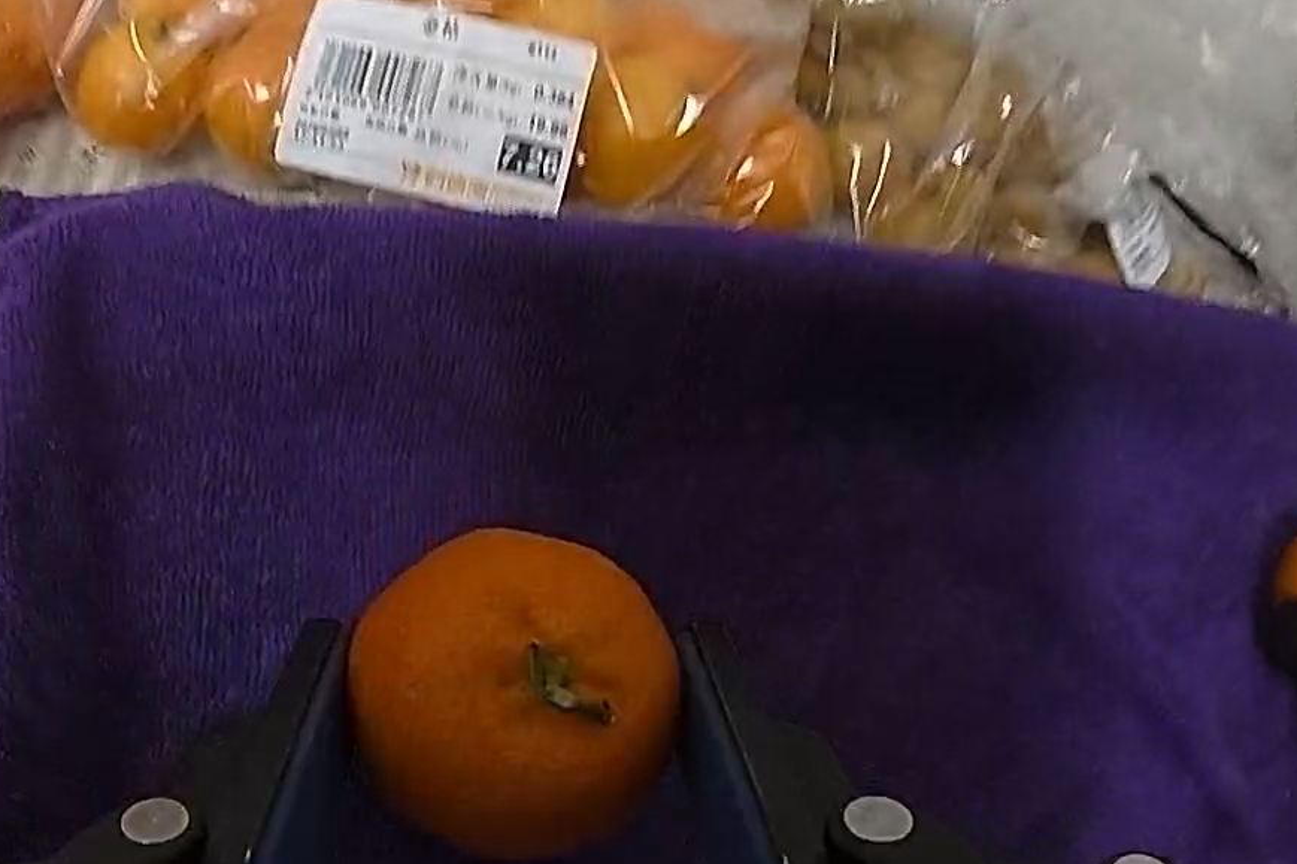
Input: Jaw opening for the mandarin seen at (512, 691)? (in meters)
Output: Close to 0.038 meters.
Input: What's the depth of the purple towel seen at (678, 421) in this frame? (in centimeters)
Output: It's roughly 15.0 centimeters from the lens.
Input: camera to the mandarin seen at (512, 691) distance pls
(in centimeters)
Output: That's 9.6 centimeters.
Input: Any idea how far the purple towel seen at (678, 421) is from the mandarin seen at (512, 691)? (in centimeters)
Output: Looks like 6.7 centimeters.
